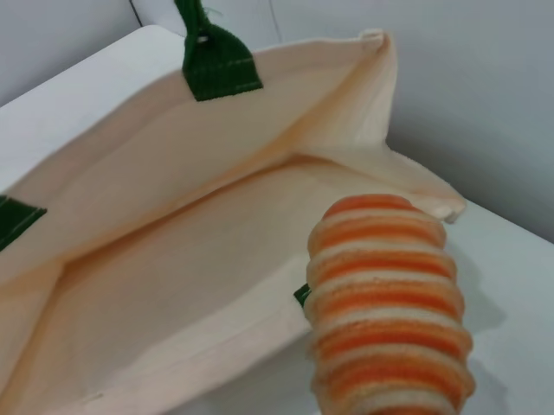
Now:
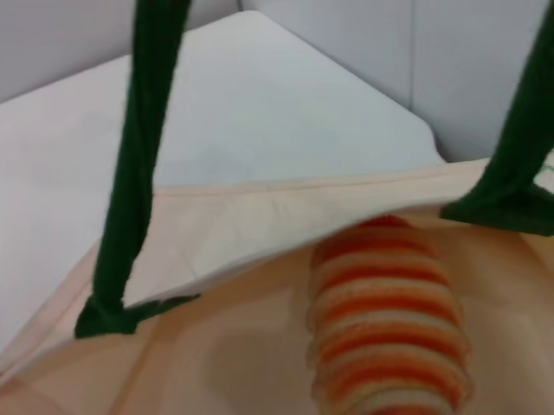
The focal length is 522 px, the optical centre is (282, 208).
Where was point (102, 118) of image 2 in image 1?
[28, 144]
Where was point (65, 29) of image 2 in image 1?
out of view
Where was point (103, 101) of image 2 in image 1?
[27, 130]
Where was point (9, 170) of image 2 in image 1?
out of view
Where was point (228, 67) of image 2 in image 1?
[137, 81]
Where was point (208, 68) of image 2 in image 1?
[119, 85]
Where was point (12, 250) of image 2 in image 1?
out of view
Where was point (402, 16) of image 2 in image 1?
[268, 15]
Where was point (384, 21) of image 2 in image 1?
[256, 21]
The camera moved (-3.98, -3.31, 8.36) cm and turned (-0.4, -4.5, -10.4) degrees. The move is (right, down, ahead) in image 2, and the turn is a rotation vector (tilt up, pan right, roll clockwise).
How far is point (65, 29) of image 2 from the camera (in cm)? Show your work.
In image 1: out of view, so can't triangulate
Estimated depth ≈ 68.1 cm
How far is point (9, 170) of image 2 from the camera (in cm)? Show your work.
In image 1: out of view, so can't triangulate
Estimated depth ≈ 55.8 cm
